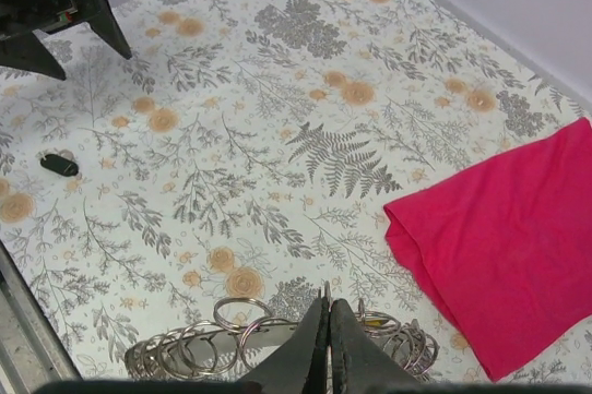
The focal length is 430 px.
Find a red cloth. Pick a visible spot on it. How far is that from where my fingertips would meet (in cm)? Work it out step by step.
Where the fingertips would meet: pixel (331, 306), depth: about 14.9 cm
Red cloth: pixel (540, 237), depth: about 48.6 cm
Ahead = object depth - fingertip depth = 48.6 - 14.9 = 33.7 cm
Right of the fingertips: about 23.6 cm
Down from the fingertips: about -3.6 cm
Distance = sqrt(ahead^2 + right^2 + down^2) = sqrt(33.7^2 + 23.6^2 + (-3.6)^2) = 41.3 cm
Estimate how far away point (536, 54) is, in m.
0.636
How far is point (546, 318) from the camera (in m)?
0.448
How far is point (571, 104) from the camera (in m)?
0.600
